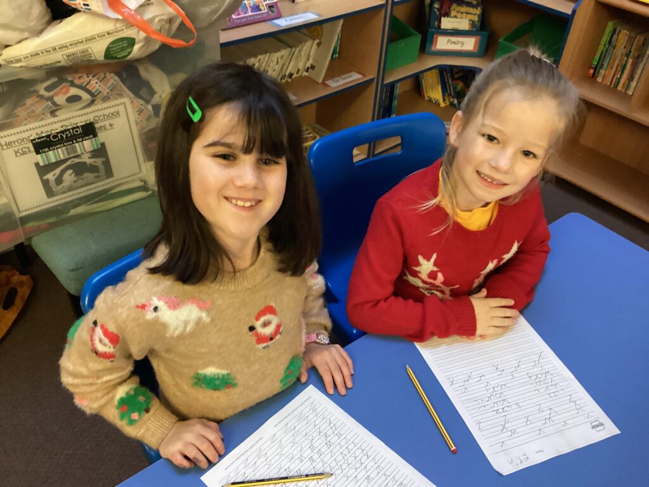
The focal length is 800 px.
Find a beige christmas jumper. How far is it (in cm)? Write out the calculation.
Location: (192, 345)
Edge pixels: (62, 380), (323, 306)
Span in the image = sqrt((323 - 62)**2 + (380 - 306)**2) = 271 px
Real span ~ 34.0 cm
Depth = focal length * real span / span in the image = 800 * 34.0 / 271 = 100.4 cm
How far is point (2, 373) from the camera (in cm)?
172.5
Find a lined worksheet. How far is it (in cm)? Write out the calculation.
Location: (516, 396)
Edge pixels: (419, 344), (591, 442)
Span in the image = sqrt((591 - 419)**2 + (442 - 344)**2) = 198 px
Real span ~ 26.1 cm
Depth = focal length * real span / span in the image = 800 * 26.1 / 198 = 105.5 cm
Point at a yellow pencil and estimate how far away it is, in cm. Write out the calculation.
Location: (431, 409)
Edge pixels: (405, 364), (456, 453)
Span in the image = sqrt((456 - 405)**2 + (453 - 364)**2) = 103 px
Real span ~ 12.7 cm
Depth = focal length * real span / span in the image = 800 * 12.7 / 103 = 98.6 cm
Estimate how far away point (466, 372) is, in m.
1.080
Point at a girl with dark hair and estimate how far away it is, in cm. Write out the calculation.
Location: (213, 274)
Edge pixels: (167, 456), (268, 77)
Span in the image = sqrt((268 - 167)**2 + (456 - 77)**2) = 392 px
Real span ~ 48.0 cm
Depth = focal length * real span / span in the image = 800 * 48.0 / 392 = 98.0 cm
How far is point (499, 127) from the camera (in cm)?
109.8
